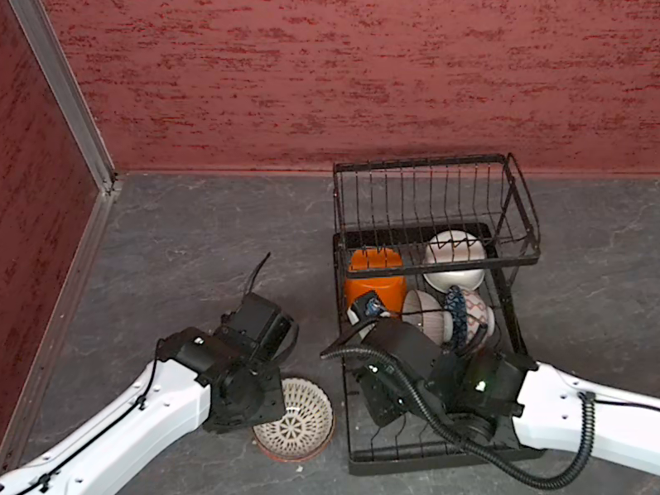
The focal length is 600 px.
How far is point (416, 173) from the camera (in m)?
0.90
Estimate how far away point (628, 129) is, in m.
1.19
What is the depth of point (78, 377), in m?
0.96
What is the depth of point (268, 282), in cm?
107.1
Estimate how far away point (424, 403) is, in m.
0.57
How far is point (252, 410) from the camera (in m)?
0.72
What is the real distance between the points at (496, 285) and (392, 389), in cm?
47.5
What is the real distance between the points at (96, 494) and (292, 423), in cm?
43.3
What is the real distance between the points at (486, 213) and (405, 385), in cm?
41.8
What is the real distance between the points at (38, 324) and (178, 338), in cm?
57.9
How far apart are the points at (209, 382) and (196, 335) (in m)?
0.06
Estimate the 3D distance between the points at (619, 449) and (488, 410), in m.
0.11
